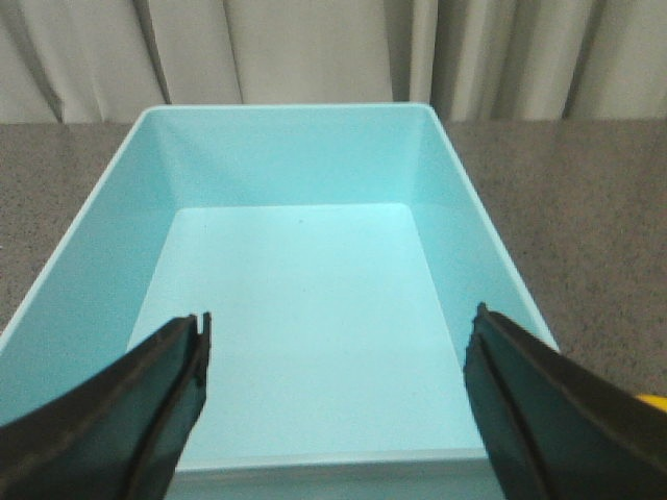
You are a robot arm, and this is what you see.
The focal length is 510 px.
How far away does point 618,167 sit from the point where this was shot? (in centimetres) Roughly 56.0 cm
Compare point 286,440 with point 171,197: which one is closer to the camera? Point 286,440
Please report the distance between the lens and point 632,146. (in centimetres) Roughly 59.9 cm
